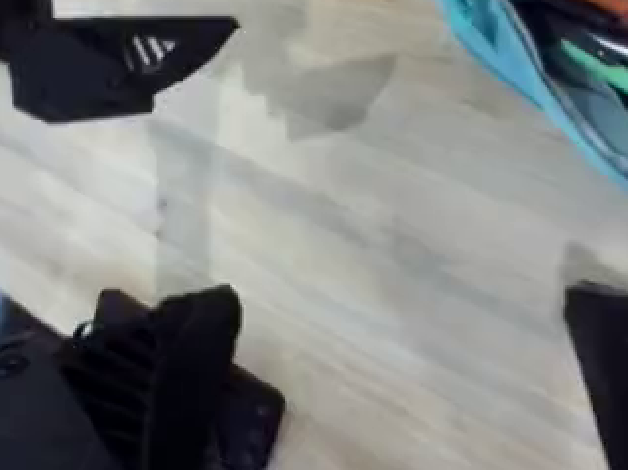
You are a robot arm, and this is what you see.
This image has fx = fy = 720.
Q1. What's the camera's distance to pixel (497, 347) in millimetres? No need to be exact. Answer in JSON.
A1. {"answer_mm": 435}

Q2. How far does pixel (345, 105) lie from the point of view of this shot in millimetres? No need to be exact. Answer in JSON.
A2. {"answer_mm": 490}

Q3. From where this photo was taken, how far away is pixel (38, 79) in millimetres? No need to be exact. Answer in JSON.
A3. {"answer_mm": 344}

